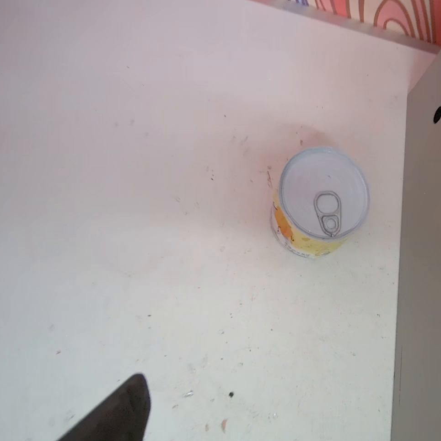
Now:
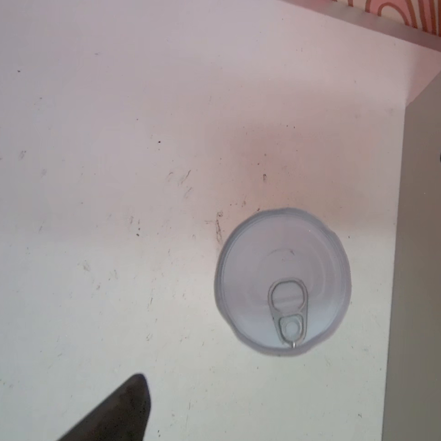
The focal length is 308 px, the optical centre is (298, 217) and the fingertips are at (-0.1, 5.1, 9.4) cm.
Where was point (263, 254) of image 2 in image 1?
[309, 176]
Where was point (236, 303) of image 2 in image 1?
[291, 206]
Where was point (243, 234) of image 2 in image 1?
[294, 164]
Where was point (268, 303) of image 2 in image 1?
[313, 206]
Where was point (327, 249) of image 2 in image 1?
[353, 174]
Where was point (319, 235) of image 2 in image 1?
[347, 166]
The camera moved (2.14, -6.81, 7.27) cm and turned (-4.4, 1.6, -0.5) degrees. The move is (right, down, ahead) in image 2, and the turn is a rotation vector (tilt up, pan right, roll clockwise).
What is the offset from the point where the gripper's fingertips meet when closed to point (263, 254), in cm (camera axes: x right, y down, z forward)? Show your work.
In image 1: (309, 176)
Lens distortion: small
Corrected for the turn = (309, 176) rotated by (4.4, -1.6, 0.5) degrees = (301, 152)
Parallax in y = 152 - 254 = -102 px
Pixels from centre = 152 - 217 = -65 px
Depth = (focal length * move down - pixels from centre * move ahead) / parallax = (308 * (-6.81) - (-65) * 7.27) / (-102) = (-2097.48 - (-472.55)) / (-102) = -1624.93 / (-102) = 15.9 cm
Right of the camera = (x - centre x) * depth / focal length = (263 - 298) * 15.9 / 308 = -1.8 cm
Down from the camera = (y - centre y) * depth / focal length = (254 - 217) * 15.9 / 308 = 1.9 cm
From the fingertips = (right, down, depth) - fingertips = (-1.8, 1.9, 15.9) - (-0.1, 5.1, 9.4) = (-1.7, -3.2, 6.5) cm
Between the fingers? no
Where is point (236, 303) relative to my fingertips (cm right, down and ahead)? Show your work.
In image 1: (291, 206)
Lens distortion: small
Corrected for the turn = (291, 206) rotated by (4.4, -1.6, 0.5) degrees = (283, 182)
Parallax in y = 182 - 303 = -121 px
Pixels from centre = 182 - 217 = -35 px
Depth = (focal length * move down - pixels from centre * move ahead) / parallax = (308 * (-6.81) - (-35) * 7.27) / (-121) = (-2097.48 - (-254.45)) / (-121) = -1843.03 / (-121) = 15.2 cm
Right of the camera ≈ -3.1 cm
Down from the camera ≈ 4.0 cm
From the fingertips = (right, down, depth) - fingertips = (-3.1, 4.0, 15.2) - (-0.1, 5.1, 9.4) = (-3.0, -1.1, 5.8) cm
Between the fingers? no
